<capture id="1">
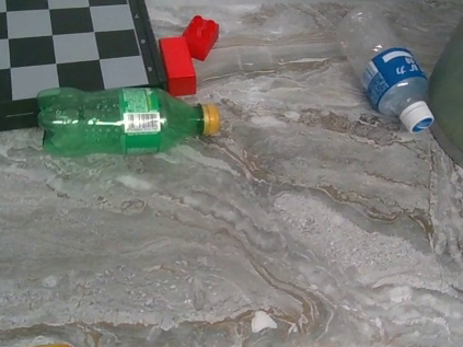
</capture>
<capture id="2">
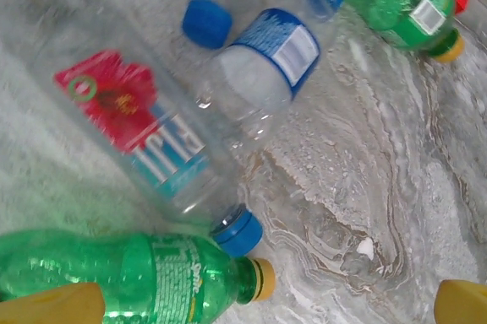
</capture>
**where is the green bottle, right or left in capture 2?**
Left

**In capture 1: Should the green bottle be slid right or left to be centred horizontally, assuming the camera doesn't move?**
Right

